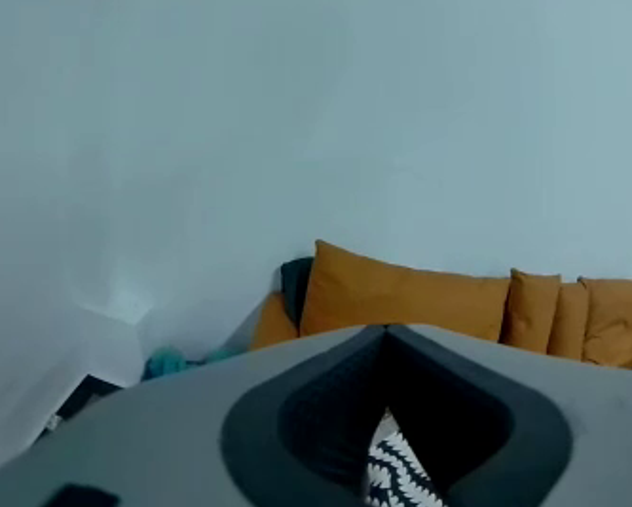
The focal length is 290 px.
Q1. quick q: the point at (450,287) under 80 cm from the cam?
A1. Yes.

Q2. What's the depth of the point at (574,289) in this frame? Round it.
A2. Approx. 71 cm.

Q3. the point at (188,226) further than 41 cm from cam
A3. Yes.

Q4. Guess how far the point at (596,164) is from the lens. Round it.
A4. Approx. 64 cm.

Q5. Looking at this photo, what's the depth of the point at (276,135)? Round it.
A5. Approx. 67 cm.

